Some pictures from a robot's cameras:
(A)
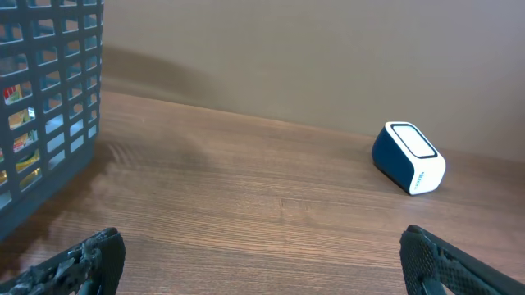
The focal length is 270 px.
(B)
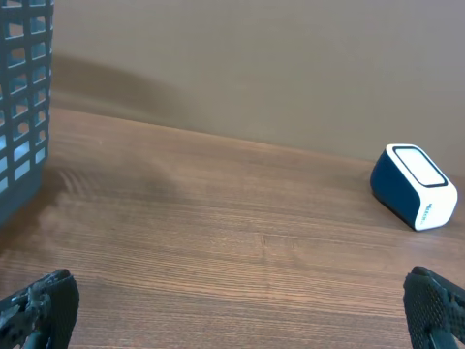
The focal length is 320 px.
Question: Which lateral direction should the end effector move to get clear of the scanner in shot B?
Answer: left

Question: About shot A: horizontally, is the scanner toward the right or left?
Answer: right

